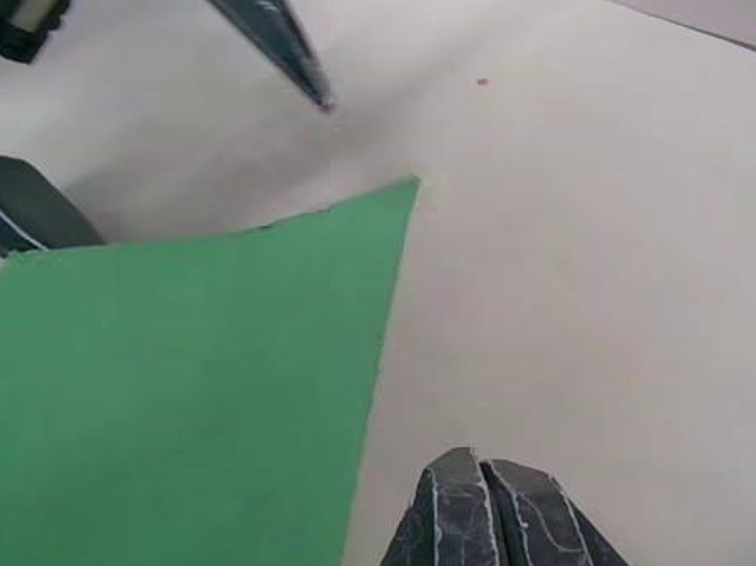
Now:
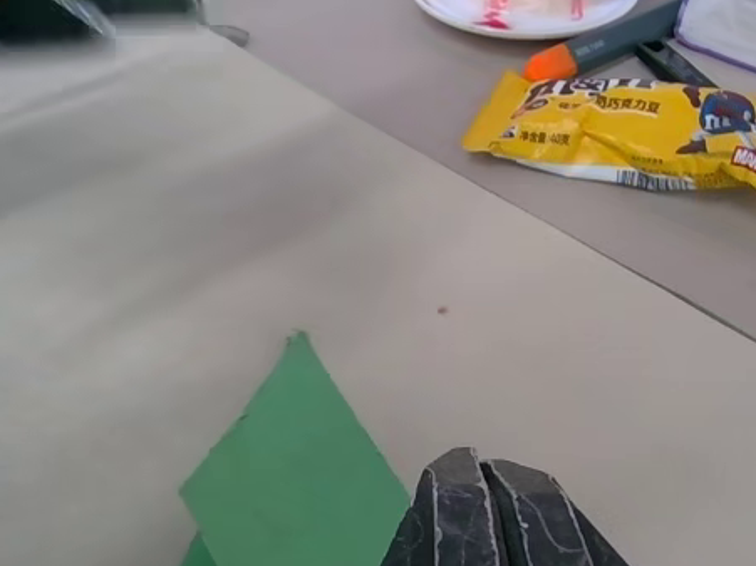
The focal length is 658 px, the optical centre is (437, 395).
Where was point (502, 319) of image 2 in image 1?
[549, 104]
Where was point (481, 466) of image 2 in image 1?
on the gripper
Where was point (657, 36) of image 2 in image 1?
out of view
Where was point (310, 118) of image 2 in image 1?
out of view
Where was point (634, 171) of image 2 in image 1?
out of view
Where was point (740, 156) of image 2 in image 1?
out of view
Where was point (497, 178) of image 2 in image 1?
out of view
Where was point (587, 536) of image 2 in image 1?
on the gripper
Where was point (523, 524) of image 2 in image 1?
on the gripper
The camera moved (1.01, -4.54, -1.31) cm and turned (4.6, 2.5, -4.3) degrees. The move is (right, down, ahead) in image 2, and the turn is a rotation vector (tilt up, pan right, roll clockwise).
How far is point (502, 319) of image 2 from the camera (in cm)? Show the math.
In image 1: (549, 104)
Lens distortion: small
Corrected for the turn = (549, 104) rotated by (-4.6, -2.5, 4.3) degrees = (535, 175)
Shift in y = 175 − 319 = -144 px
Pixels from centre = 175 − 395 = -220 px
Depth = (focal length × move down − pixels from centre × move ahead) / shift = (658 × (-4.54) − (-220) × (-1.31)) / (-144) = (-2987.32 − 288.2) / (-144) = -3275.52 / (-144) = 22.7 cm
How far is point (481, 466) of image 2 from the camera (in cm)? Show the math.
In image 1: it moves with the camera, so can't triangulate
Depth by eye ≈ 8.7 cm
